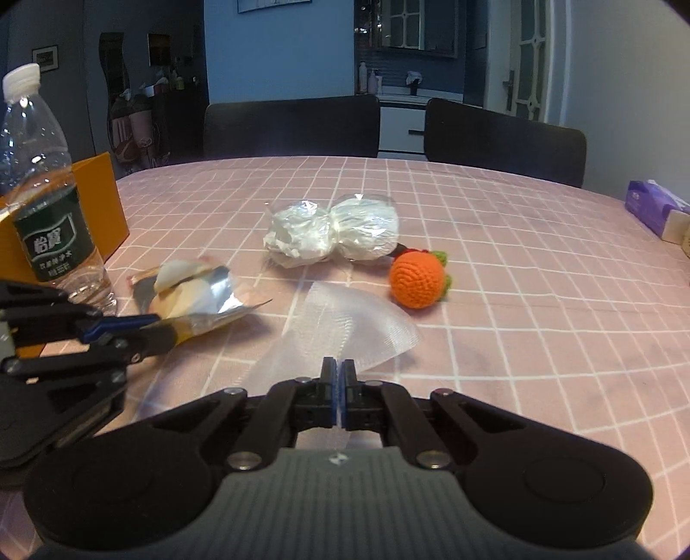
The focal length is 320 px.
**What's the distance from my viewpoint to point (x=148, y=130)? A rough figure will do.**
~226 cm

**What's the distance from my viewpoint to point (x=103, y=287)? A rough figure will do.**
~21 cm

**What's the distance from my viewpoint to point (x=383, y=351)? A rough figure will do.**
~15 cm

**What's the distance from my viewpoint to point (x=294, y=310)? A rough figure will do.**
~24 cm

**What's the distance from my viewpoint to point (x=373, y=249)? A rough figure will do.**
~26 cm

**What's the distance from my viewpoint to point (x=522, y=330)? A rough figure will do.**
~22 cm

